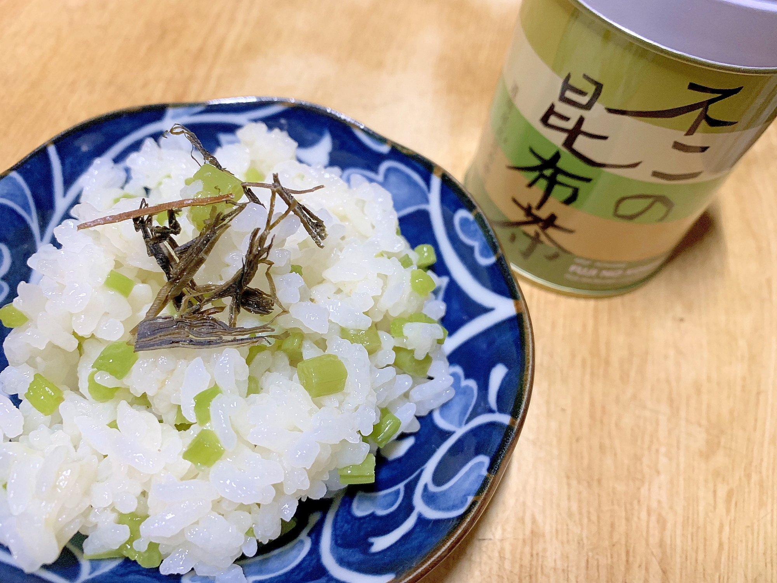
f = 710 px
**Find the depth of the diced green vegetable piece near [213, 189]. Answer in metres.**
About 0.173 m.

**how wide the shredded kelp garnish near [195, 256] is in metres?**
Around 0.047 m across.

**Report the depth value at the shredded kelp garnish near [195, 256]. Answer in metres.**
Estimated at 0.164 m.

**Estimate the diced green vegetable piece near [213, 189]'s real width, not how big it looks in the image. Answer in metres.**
Looks like 0.012 m.

